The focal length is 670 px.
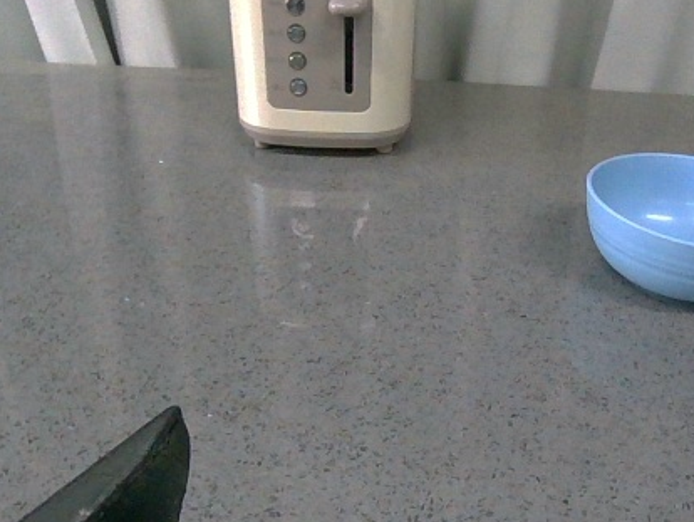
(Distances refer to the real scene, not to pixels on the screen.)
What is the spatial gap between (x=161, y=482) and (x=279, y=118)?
0.499 meters

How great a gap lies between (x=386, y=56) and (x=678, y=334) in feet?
1.009

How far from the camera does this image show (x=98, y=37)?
0.828 meters

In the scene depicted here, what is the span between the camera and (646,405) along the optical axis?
0.314 m

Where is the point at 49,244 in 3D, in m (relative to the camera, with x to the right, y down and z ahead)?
(-0.197, -0.011, 0.461)

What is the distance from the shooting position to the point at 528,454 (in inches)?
11.37

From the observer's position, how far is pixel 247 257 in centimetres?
44.3

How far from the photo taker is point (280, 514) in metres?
0.264

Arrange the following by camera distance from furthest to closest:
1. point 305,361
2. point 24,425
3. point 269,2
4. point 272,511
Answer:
1. point 269,2
2. point 305,361
3. point 24,425
4. point 272,511

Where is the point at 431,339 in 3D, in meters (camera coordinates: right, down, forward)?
(0.047, 0.043, 0.363)

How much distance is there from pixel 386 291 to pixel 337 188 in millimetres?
156

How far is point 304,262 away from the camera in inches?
17.24

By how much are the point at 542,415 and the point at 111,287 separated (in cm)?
26.2

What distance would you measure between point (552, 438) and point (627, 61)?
0.619 m

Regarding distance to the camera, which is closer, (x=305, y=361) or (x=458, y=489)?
(x=458, y=489)

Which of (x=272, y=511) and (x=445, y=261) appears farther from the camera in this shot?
(x=445, y=261)

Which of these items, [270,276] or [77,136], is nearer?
[270,276]

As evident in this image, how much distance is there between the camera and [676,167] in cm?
44.6

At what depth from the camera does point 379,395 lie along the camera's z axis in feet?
1.063

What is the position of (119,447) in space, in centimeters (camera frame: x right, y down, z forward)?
(-3.0, 2.5, 8.9)

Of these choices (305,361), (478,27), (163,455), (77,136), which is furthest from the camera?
(478,27)

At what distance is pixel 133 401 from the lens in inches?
12.74

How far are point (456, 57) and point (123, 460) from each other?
0.788 m
